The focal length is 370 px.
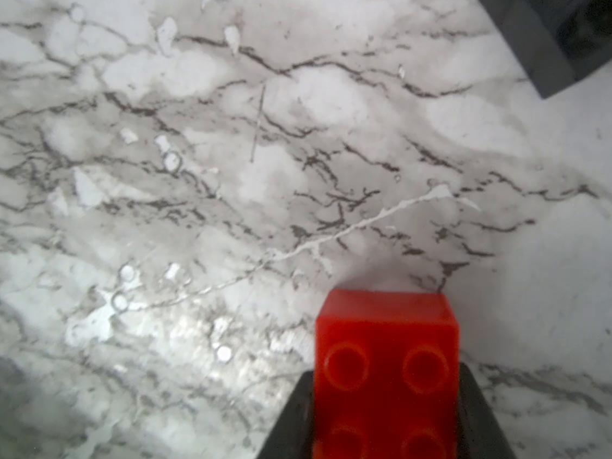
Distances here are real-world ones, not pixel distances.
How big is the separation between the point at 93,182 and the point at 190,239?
3.1cm

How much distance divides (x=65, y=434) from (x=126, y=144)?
7.9 centimetres

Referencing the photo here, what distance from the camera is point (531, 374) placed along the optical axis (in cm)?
9.0

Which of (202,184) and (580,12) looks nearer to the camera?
(580,12)

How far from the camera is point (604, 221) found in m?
0.080

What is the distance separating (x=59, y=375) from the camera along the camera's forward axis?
0.125 m

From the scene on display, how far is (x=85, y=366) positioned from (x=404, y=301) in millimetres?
92

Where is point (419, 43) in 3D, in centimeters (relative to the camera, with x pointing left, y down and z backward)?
(-2.9, -4.5, -8.6)

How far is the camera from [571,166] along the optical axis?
0.263ft

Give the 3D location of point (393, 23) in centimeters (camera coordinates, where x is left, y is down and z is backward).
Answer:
(-2.3, -5.0, -8.7)

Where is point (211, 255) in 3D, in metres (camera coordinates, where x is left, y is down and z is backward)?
(0.024, 0.006, -0.108)

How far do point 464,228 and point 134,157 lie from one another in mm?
91

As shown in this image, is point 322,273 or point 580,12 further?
point 322,273

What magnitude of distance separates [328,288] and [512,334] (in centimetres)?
4.9

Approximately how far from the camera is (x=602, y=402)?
0.282 ft

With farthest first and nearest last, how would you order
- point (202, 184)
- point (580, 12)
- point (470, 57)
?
point (202, 184) > point (470, 57) > point (580, 12)

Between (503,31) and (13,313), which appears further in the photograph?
(13,313)

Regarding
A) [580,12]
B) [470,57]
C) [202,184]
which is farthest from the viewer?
[202,184]

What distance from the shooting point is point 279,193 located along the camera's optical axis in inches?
3.98

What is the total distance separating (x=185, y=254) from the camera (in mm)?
110

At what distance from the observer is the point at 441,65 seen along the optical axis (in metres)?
0.085

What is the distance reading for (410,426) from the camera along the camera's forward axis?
82mm
